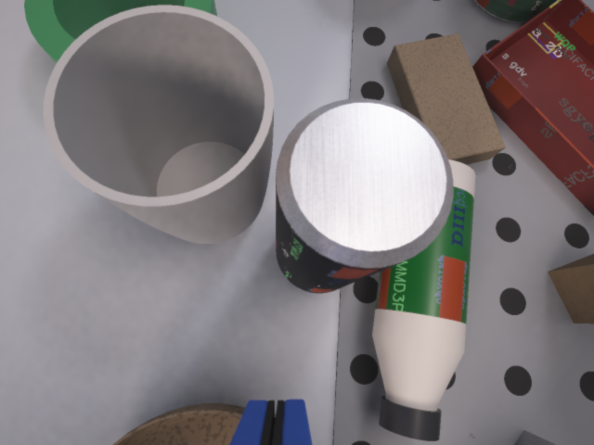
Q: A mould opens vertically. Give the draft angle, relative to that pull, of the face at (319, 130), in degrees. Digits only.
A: 90
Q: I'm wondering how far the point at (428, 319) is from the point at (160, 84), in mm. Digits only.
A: 179
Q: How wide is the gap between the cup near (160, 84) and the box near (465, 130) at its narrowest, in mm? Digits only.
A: 104
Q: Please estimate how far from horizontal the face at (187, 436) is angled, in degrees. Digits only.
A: 0
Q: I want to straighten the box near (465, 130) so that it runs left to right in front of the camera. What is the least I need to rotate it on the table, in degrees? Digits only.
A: 76
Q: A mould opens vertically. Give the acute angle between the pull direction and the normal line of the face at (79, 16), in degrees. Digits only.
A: 90
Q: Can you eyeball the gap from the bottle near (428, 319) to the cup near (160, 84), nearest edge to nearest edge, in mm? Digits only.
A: 73
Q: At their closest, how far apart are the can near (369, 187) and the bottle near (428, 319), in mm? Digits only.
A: 9
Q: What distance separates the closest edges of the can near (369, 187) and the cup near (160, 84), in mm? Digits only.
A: 12
